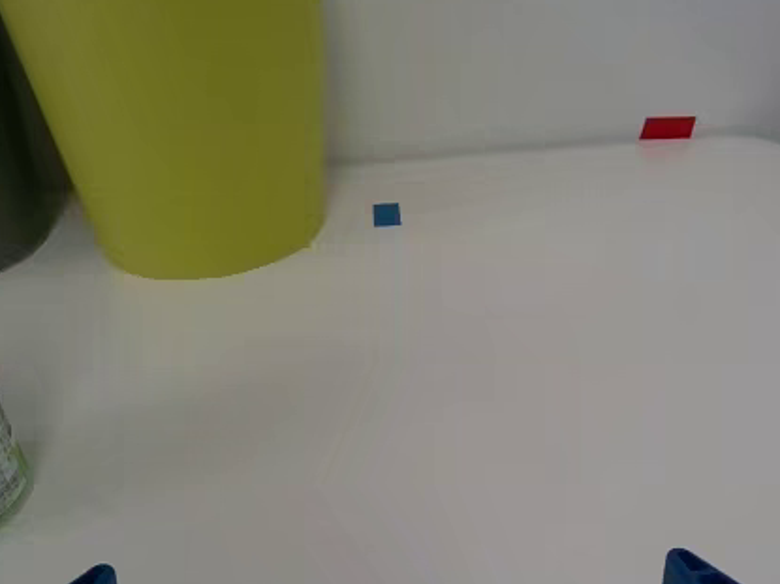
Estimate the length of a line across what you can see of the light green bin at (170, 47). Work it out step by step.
Real span ~ 16.8 cm
Edge pixels: (24, 63), (324, 50)
Span in pixels = sqrt((324 - 24)**2 + (63 - 50)**2) = 300 px
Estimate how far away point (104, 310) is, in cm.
43.4
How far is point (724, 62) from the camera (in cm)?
58.6
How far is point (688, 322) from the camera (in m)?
0.395
